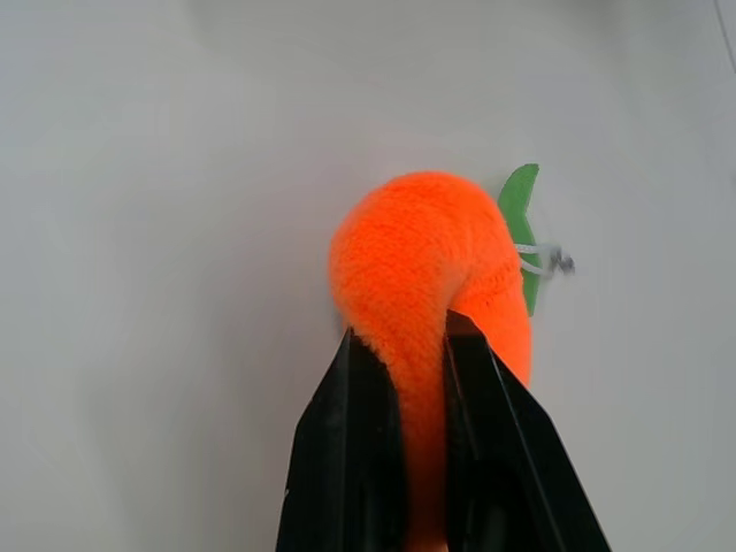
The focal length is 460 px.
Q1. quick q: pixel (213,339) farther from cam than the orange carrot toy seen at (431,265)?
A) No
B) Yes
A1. B

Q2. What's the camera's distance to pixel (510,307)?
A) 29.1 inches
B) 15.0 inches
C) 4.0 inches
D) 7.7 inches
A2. C

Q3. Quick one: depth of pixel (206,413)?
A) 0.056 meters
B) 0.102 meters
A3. B

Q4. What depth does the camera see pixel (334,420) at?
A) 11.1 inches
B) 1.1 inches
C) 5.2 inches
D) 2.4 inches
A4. D

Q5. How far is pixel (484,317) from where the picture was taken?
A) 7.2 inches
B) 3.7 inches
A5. B

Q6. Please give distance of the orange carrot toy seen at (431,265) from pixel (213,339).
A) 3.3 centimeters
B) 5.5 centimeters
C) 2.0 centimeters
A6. B

